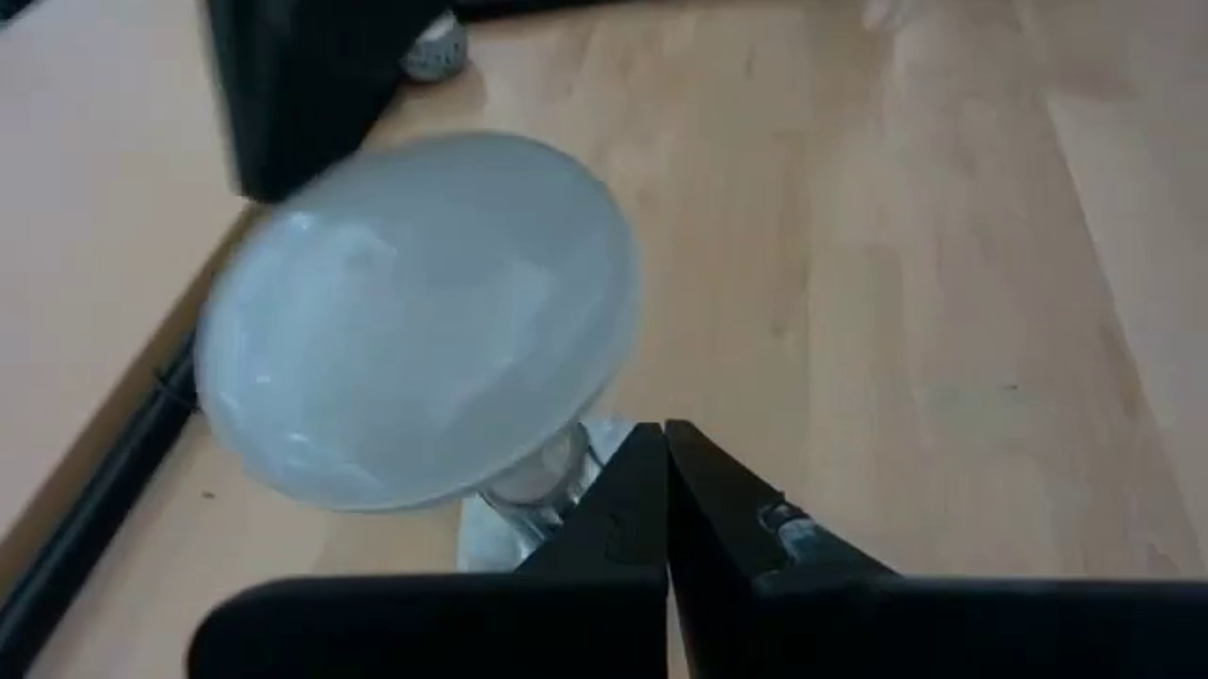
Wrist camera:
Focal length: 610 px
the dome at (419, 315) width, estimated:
4 inches.
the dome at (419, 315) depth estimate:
5 inches.
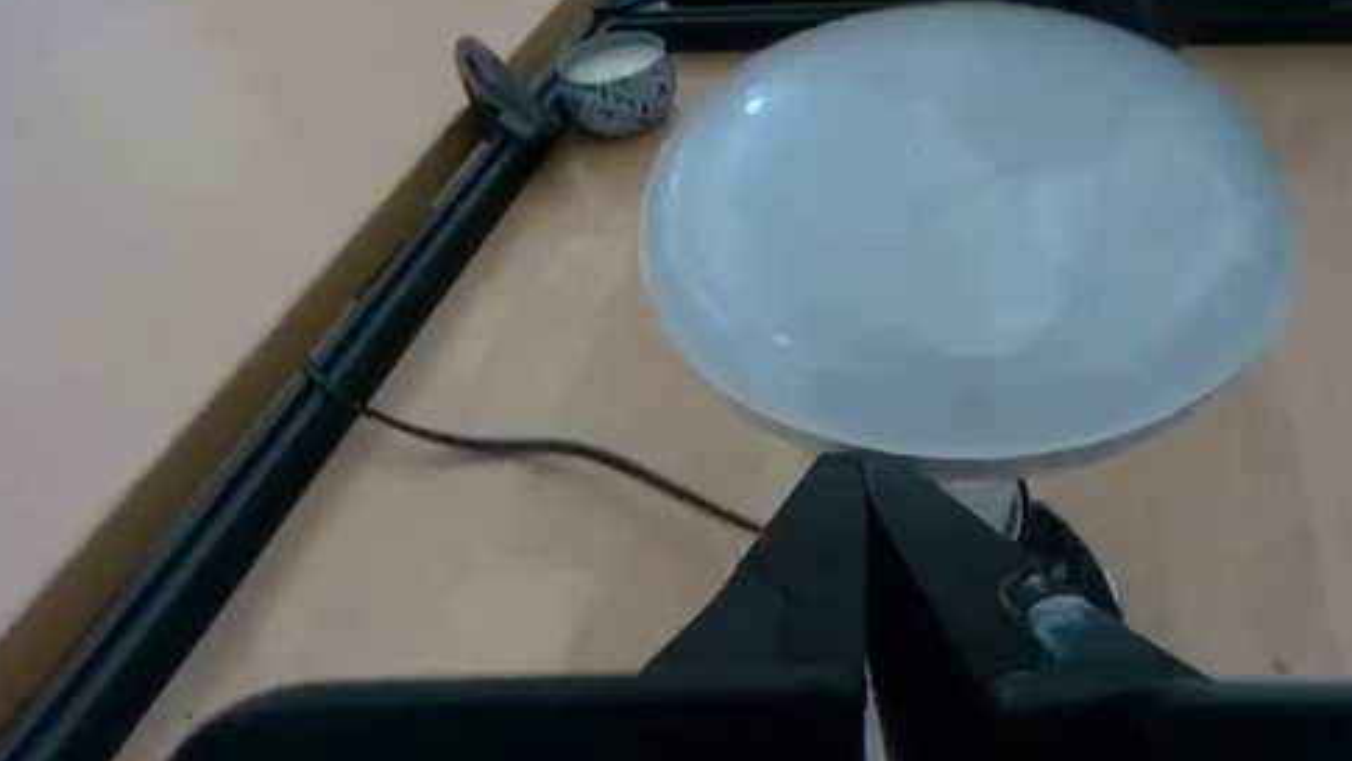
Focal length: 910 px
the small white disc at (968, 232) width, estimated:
4 inches.
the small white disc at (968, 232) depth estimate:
5 inches.
